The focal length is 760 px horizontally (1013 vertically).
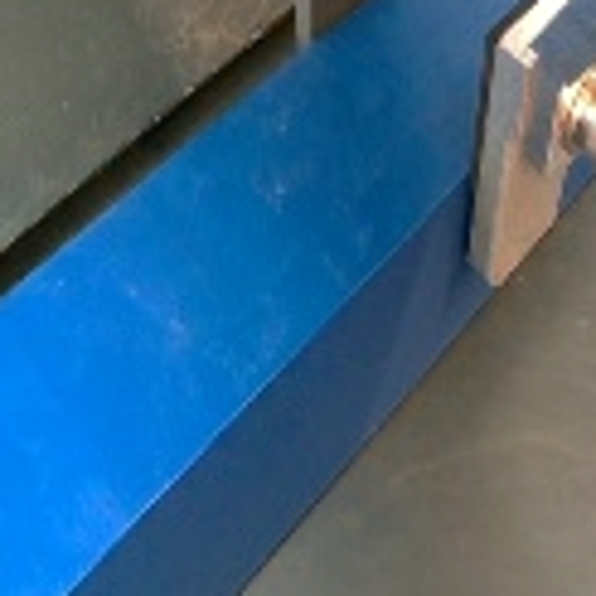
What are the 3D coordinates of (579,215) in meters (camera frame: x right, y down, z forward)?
(0.064, -0.014, 0.168)

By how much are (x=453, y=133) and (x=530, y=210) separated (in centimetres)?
1.9

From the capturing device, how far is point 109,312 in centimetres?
12.8

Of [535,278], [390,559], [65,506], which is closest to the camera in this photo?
[65,506]

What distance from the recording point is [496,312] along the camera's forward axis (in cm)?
15.7

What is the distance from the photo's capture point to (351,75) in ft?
0.503

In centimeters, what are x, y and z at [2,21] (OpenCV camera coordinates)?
(-6.0, -4.3, 16.3)

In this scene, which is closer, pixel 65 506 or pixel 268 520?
pixel 65 506

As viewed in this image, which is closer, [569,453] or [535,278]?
[569,453]

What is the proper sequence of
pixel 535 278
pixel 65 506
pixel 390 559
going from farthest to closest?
pixel 535 278, pixel 390 559, pixel 65 506

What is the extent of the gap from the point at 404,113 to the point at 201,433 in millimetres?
63

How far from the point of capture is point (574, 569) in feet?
0.425

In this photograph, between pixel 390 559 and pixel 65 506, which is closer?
pixel 65 506

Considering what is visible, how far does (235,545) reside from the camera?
0.138 metres

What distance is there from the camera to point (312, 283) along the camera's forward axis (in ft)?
0.425

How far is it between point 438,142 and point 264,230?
0.118 feet

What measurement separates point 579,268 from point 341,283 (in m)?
0.062

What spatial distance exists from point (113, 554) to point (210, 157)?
2.27 inches

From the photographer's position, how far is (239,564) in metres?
0.140

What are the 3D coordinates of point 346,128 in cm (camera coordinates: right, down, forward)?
(1.0, -2.4, 14.6)

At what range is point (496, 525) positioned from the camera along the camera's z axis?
135 millimetres

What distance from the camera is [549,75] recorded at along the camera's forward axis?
0.385 feet

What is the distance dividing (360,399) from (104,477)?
0.053m
